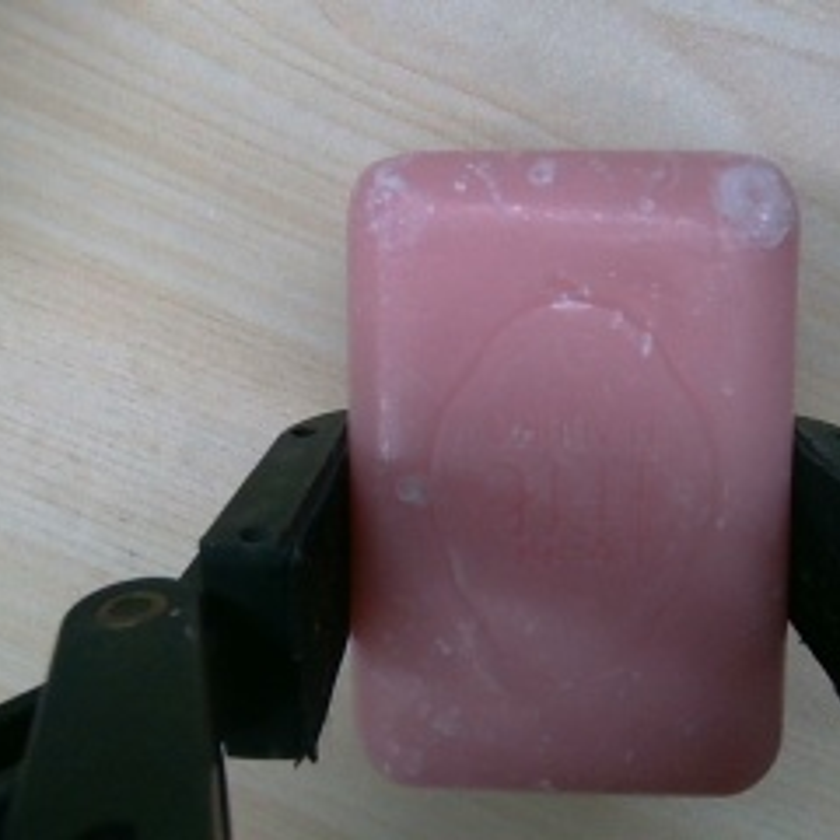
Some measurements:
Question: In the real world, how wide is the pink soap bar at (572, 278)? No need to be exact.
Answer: about 5 centimeters

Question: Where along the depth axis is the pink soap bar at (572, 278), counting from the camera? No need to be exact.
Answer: about 8 centimeters

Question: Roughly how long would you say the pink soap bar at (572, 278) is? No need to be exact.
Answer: about 7 centimeters

